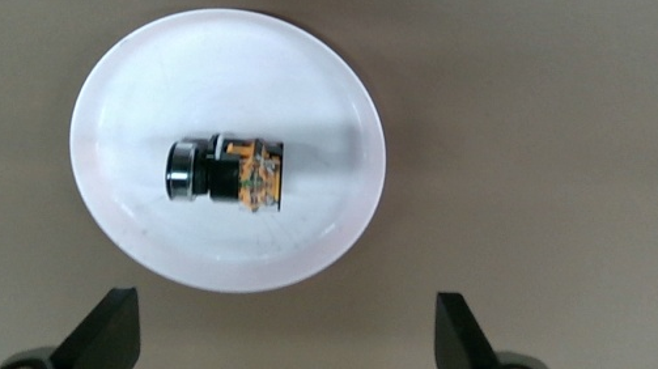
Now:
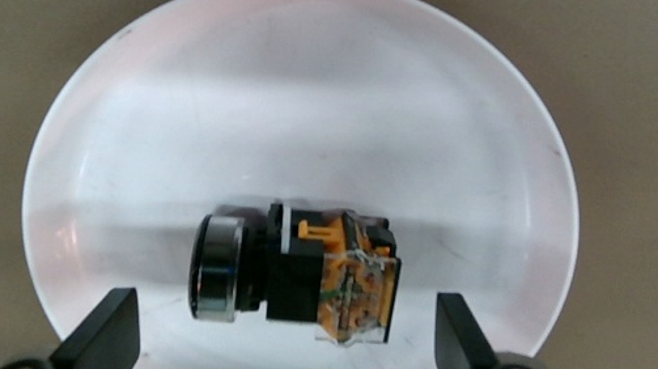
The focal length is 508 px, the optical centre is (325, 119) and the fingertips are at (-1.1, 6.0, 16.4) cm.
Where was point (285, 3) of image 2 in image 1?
[214, 23]
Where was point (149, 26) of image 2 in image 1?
[136, 38]
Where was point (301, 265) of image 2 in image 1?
[227, 167]
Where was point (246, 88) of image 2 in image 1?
[194, 69]
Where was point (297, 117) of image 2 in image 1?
[226, 84]
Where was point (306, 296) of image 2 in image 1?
[232, 185]
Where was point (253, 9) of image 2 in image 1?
[196, 26]
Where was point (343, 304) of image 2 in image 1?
[253, 188]
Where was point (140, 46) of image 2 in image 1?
[132, 48]
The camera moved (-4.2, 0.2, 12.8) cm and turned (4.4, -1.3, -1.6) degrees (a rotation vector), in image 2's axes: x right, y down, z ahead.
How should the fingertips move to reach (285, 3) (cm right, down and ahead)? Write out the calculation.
Same point in image 1: (214, 23)
Lens distortion: small
Without the rotation = (214, 23) rotated by (-4.4, 1.3, 1.6) degrees = (229, 60)
Shift in y = 60 − 3 = 57 px
Pixels from centre = 60 − 119 = -59 px
Depth = (focal length × move down − pixels from centre × move ahead) / shift = (508 × 0.2 − (-59) × 12.8) / 57 = (101.6 − (-755.2)) / 57 = 856.8 / 57 = 15.0 cm
Right of the camera = (x − centre x) × depth / focal length = (285 − 325) × 15.0 / 508 = -1.2 cm
Down from the camera = (y − centre y) × depth / focal length = (3 − 119) × 15.0 / 508 = -3.4 cm
Offset = (right, down, depth) − fingertips = (-1.2, -3.4, 15.0) − (-1.1, 6.0, 16.4) = (-0.1, -9.4, -1.4) cm
Would the fingertips close on that exact spot? no
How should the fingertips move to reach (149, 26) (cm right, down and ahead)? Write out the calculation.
Same point in image 1: (136, 38)
Lens distortion: small
Without the rotation = (136, 38) rotated by (-4.4, 1.3, 1.6) degrees = (152, 73)
Shift in y = 73 − 26 = 47 px
Pixels from centre = 73 − 119 = -46 px
Depth = (focal length × move down − pixels from centre × move ahead) / shift = (508 × 0.2 − (-46) × 12.8) / 47 = (101.6 − (-588.8)) / 47 = 690.4 / 47 = 14.7 cm
Right of the camera = (x − centre x) × depth / focal length = (149 − 325) × 14.7 / 508 = -5.1 cm
Down from the camera = (y − centre y) × depth / focal length = (26 − 119) × 14.7 / 508 = -2.7 cm
Offset = (right, down, depth) − fingertips = (-5.1, -2.7, 14.7) − (-1.1, 6.0, 16.4) = (-4.0, -8.7, -1.7) cm
Would the fingertips close on that exact spot? no
